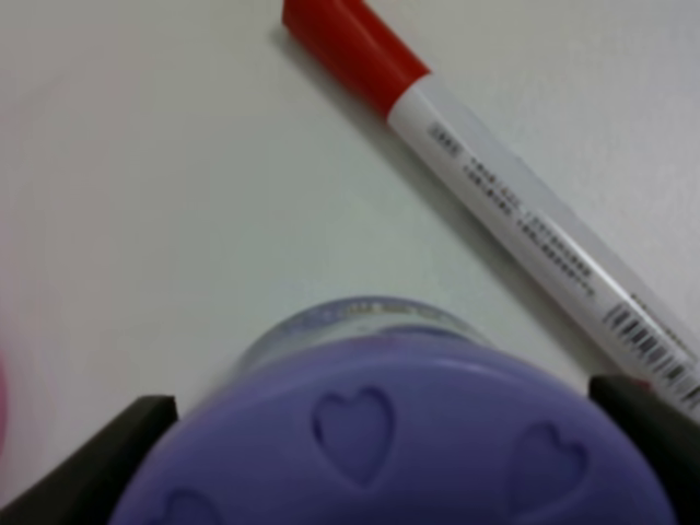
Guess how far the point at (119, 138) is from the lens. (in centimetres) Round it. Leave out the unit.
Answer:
16
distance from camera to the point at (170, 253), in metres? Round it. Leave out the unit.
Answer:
0.16
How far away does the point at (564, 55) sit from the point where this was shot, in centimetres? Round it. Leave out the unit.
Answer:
16
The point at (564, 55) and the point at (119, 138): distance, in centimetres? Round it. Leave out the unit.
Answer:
11
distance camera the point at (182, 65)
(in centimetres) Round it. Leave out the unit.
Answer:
16
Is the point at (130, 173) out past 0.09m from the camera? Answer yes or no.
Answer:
Yes
